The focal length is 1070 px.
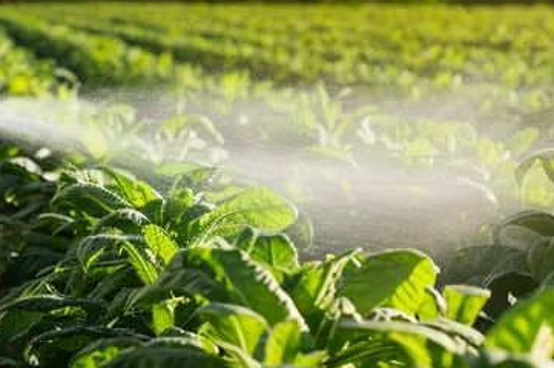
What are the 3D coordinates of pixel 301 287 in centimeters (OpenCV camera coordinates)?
(5, 19, 203)

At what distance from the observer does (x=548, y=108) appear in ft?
18.5

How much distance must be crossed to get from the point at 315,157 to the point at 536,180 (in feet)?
3.43

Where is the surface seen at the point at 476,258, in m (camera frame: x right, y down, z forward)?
(0.55, 0.20, 2.97)

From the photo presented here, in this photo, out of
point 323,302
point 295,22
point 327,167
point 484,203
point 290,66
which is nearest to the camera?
point 323,302

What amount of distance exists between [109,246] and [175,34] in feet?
44.5

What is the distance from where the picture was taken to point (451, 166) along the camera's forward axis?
148 inches

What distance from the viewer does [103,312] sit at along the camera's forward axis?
8.79 ft

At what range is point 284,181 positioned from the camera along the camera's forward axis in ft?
13.0

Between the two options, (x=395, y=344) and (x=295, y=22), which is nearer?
(x=395, y=344)

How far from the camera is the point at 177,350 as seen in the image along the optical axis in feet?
6.13

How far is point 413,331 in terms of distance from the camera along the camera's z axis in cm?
164

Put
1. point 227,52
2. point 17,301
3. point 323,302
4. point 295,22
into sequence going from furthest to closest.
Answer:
point 295,22 → point 227,52 → point 17,301 → point 323,302

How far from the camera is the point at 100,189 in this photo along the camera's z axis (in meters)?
3.05

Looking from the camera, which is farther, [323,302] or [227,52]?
[227,52]

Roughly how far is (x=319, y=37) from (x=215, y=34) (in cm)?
242

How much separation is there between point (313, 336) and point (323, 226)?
187 centimetres

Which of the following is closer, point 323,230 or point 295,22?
point 323,230

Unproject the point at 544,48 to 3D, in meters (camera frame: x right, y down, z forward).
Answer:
(3.09, -1.57, 12.41)

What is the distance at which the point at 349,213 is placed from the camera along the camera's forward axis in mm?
3806

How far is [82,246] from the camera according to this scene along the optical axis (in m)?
2.59

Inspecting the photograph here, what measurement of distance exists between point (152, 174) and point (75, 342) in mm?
1431

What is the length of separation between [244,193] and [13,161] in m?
2.30
